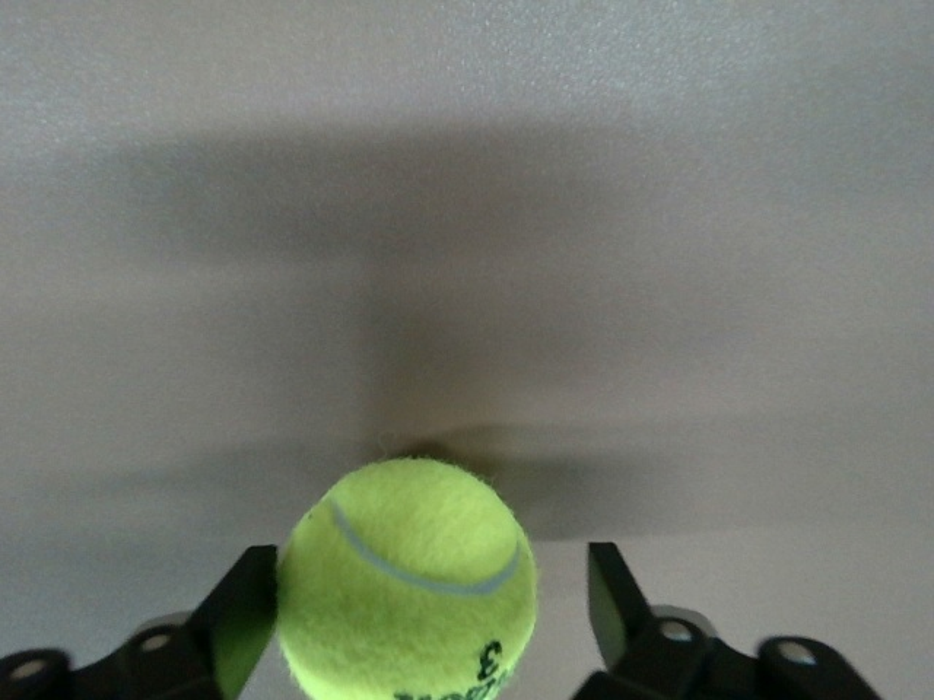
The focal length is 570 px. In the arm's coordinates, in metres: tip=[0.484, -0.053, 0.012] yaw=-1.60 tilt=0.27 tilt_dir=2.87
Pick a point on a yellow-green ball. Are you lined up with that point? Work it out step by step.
Yellow-green ball: at (407, 591)
Going straight down, the gripper lands at: (433, 557)
Error right in the picture ≈ -0.002 m
Error up in the picture ≈ 0.019 m, after correcting for the viewing angle (in raw pixels, the point is below the landing spot)
Picture right, in the arm's axes = (cos(yaw), sin(yaw)) = (cos(-1.60), sin(-1.60)) = (-0.029, -1.000)
Picture up, in the arm's axes = (-sin(yaw), cos(yaw)) = (1.000, -0.029)
Move = error right × picture right + error up × picture up = -0.002 × (-0.029, -1.000) + 0.019 × (1.000, -0.029) = (0.019, 0.001) m
Target = tip + move = (0.484, -0.053) + (0.019, 0.001) = (0.503, -0.052) m
Length of the move = √(0.019² + 0.001²) = 0.019 m
Lined up (within 0.02 m)? 0.019 < 0.02, so yes
